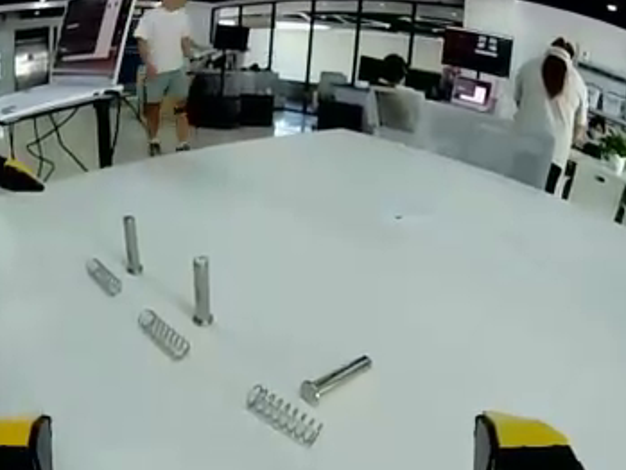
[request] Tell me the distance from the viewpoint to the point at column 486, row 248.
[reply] Somewhere near 58.7 centimetres.
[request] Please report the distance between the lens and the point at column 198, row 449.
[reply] That's 19.4 centimetres.
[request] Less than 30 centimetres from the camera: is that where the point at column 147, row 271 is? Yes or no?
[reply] no
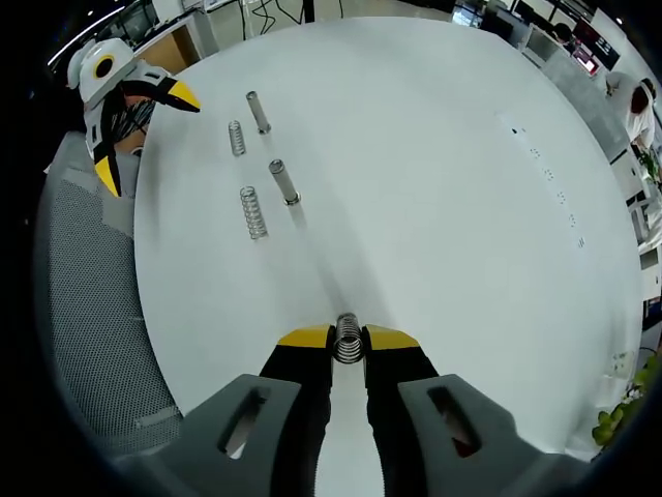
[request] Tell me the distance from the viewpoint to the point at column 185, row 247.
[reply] Somewhere near 19.2 centimetres.
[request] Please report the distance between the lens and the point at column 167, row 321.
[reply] That's 16.6 centimetres.
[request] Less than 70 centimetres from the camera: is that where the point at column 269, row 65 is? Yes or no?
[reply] yes
